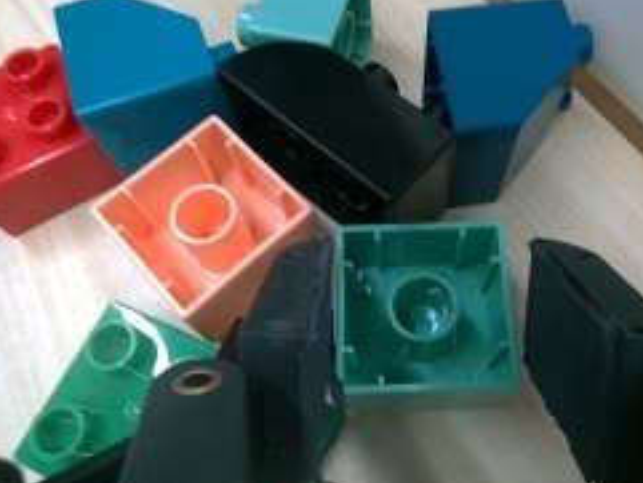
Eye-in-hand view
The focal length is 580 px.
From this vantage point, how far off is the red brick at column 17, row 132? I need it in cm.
about 13.4cm
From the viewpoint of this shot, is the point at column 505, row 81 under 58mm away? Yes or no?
no
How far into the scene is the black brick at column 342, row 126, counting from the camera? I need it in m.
about 0.110m
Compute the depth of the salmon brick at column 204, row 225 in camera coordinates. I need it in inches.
about 4.8in
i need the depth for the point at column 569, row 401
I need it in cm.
about 8.0cm
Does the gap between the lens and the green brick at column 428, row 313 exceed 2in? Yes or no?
yes
